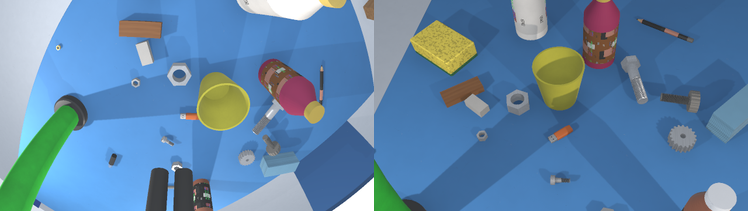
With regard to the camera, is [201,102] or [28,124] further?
[28,124]

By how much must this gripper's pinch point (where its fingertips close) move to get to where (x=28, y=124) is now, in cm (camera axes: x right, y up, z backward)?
(-46.9, -1.4, -28.8)

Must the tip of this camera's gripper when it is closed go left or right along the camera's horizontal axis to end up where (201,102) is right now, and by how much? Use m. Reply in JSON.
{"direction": "right", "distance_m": 0.036}

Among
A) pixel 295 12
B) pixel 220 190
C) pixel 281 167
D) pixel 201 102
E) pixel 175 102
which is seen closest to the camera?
pixel 295 12

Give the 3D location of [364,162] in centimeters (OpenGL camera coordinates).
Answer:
(175.4, -56.2, -111.5)

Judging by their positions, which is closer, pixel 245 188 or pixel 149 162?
pixel 149 162

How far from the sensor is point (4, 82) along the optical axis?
4.016ft

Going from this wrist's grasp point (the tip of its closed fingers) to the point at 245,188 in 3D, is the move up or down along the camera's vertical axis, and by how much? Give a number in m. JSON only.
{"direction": "down", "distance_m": 0.238}

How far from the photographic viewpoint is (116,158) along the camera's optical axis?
443 mm

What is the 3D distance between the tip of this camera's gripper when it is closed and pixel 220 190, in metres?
0.507

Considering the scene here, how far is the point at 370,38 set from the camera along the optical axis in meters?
1.086

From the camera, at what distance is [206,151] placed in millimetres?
449

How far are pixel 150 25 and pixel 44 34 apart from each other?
1395mm

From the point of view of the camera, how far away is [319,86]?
36.4 cm

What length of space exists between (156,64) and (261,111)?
10.05 inches

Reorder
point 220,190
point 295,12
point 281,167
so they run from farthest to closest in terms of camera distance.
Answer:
1. point 220,190
2. point 281,167
3. point 295,12

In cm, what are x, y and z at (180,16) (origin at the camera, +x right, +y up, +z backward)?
(-1.1, 15.5, -29.2)

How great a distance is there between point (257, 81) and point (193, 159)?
0.256 meters

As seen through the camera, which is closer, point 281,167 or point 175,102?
point 175,102

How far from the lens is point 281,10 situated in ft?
0.524

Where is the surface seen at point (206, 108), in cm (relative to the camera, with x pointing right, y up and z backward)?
(3.5, -0.5, -33.7)

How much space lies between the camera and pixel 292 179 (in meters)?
2.045

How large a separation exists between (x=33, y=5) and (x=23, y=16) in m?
0.152

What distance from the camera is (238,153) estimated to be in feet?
1.504

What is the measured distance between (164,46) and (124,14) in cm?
9.7

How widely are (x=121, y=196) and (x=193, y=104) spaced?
444 millimetres

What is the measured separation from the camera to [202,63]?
1.107ft
